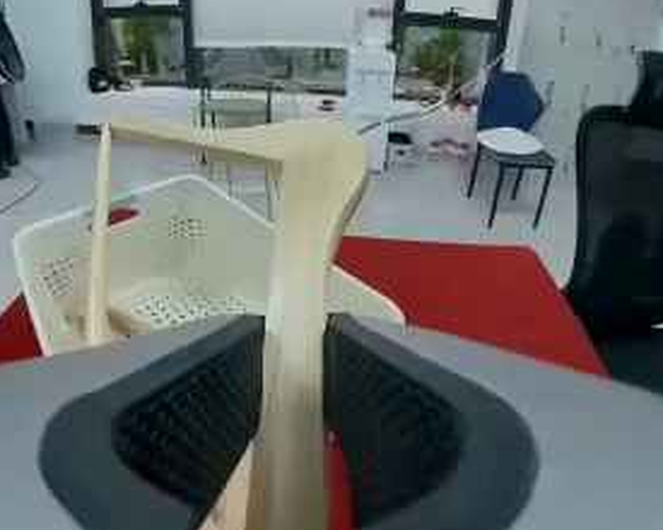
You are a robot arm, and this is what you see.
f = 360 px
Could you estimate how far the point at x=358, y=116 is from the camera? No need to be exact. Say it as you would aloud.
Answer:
two hundred twenty-six centimetres
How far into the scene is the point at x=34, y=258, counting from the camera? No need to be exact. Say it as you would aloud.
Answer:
thirty-six centimetres
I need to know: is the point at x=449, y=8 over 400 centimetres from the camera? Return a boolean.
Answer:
false
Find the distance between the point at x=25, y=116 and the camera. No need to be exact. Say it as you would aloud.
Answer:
two hundred sixty-two centimetres
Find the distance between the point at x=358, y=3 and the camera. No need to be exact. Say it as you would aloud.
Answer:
one hundred eighty-six centimetres
